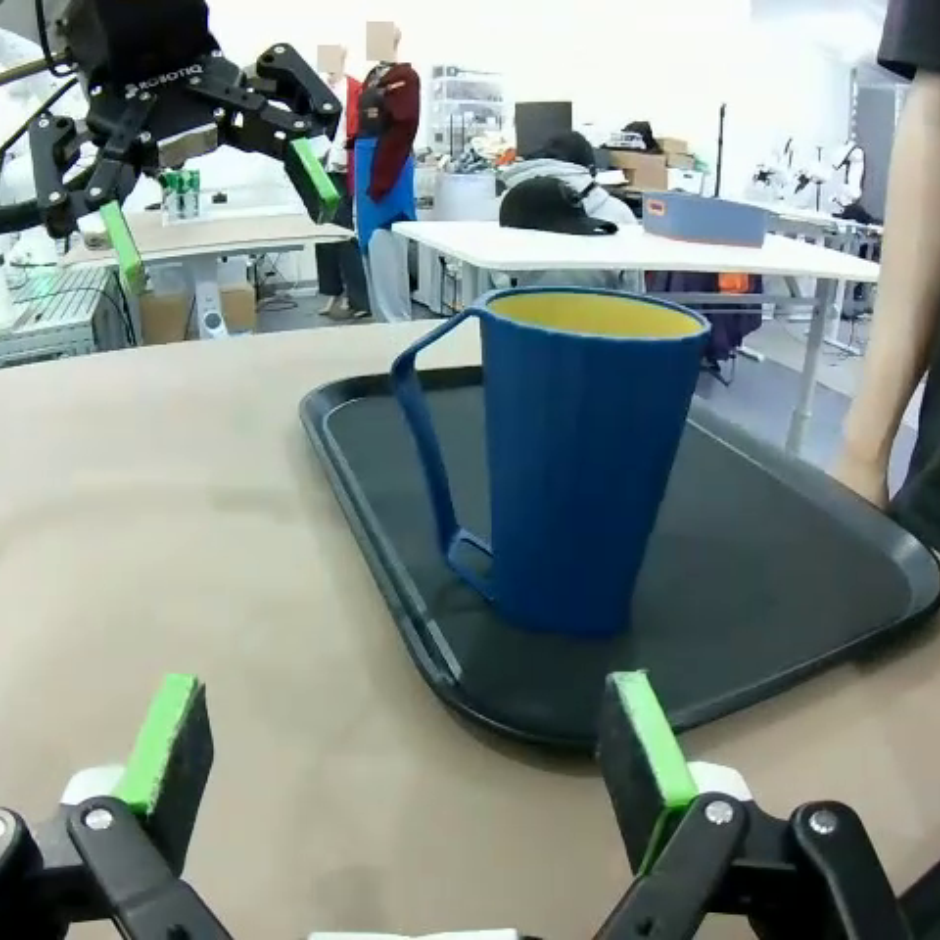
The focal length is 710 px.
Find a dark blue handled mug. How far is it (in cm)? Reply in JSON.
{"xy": [588, 371], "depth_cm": 20.1}
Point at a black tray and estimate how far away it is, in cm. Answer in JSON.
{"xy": [776, 578], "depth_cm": 29.2}
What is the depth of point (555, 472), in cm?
22.3
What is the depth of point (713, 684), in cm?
23.4
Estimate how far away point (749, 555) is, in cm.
31.0
